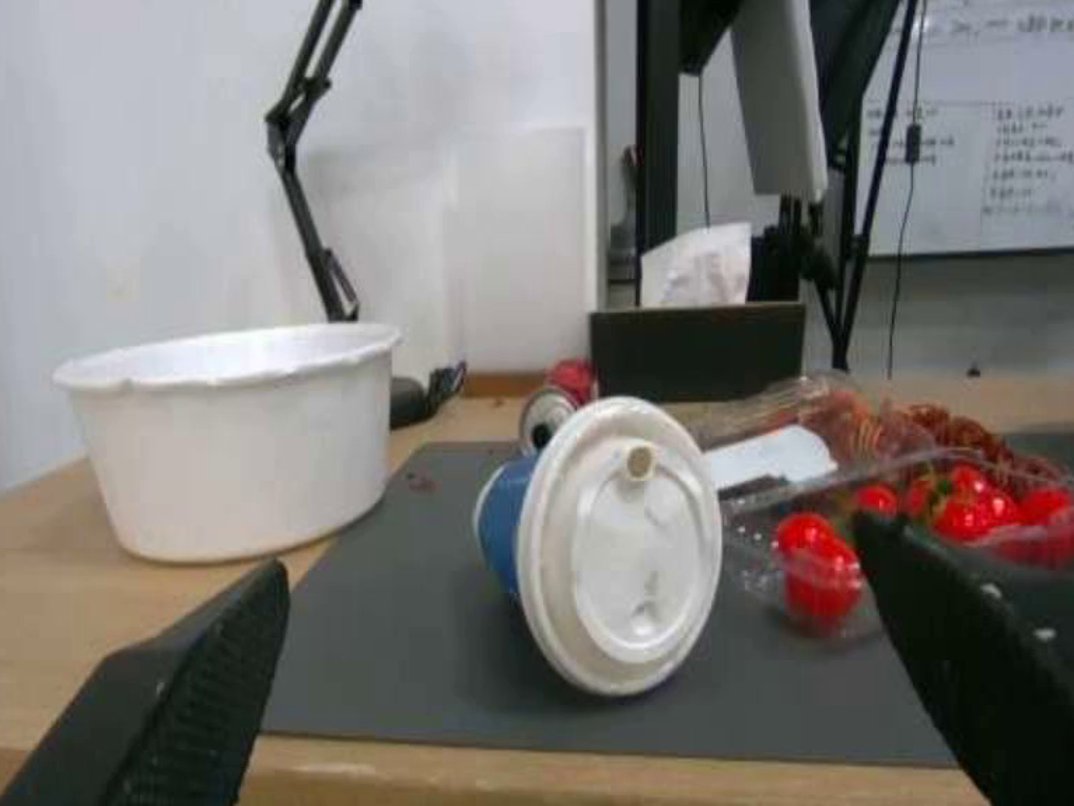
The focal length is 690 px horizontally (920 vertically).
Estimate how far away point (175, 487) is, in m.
0.399
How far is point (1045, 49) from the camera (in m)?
2.236
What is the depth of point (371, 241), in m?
0.865
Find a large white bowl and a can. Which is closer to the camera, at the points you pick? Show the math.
Large white bowl: at (237, 445), depth ~ 39.5 cm
Can: at (595, 529), depth ~ 25.5 cm
Comparison: 25.5 < 39.5
Closer: can
